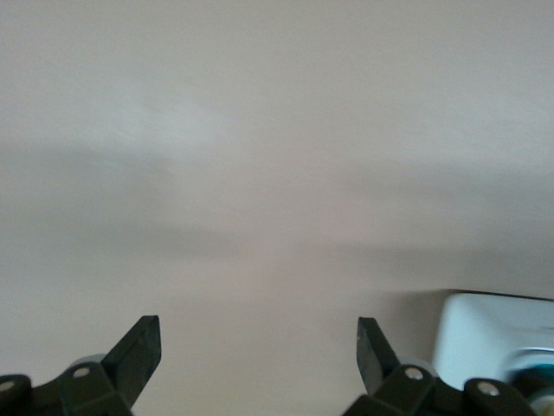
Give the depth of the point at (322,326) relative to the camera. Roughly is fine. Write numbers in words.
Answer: thirty-seven centimetres
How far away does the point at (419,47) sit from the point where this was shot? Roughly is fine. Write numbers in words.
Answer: thirty-one centimetres
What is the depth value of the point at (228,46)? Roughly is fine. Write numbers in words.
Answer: thirty-three centimetres
